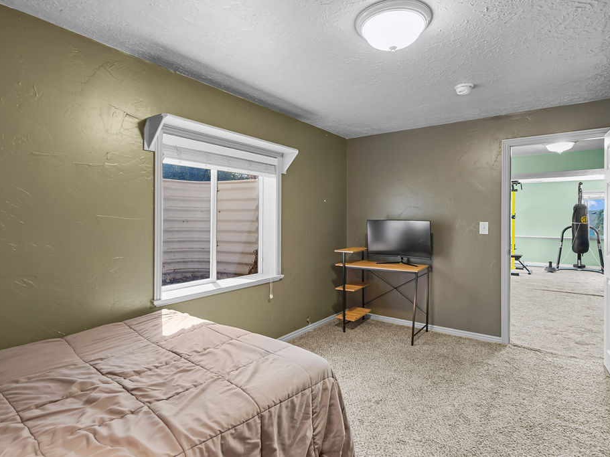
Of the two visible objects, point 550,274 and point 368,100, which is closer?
point 368,100

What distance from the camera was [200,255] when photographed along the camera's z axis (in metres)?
3.31

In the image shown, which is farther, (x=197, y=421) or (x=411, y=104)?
(x=411, y=104)

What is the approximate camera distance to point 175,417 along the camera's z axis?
118 cm

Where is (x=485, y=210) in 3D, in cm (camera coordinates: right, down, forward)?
(196, -20, 357)

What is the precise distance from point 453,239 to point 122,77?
346 centimetres

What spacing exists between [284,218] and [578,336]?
3.52 m

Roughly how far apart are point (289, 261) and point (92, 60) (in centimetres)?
234

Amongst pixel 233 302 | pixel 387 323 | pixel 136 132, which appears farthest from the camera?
pixel 387 323

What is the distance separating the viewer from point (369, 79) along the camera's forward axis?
8.63ft

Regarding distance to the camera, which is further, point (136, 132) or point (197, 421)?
point (136, 132)

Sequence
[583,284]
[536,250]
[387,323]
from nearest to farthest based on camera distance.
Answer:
[387,323] < [583,284] < [536,250]

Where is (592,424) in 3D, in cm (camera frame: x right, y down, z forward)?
(181, 124, 205)

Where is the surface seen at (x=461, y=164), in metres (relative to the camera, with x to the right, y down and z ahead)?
(1.76, -0.71, 3.69)

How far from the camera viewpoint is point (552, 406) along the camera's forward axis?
2272mm

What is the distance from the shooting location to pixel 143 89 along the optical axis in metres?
2.36

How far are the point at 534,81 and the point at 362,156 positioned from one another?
210cm

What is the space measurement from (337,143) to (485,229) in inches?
80.7

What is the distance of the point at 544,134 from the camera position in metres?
3.24

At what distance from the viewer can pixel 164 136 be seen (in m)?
2.51

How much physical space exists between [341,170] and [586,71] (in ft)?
8.48

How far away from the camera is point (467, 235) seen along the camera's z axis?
369cm

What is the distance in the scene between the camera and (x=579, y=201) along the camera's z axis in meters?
7.39
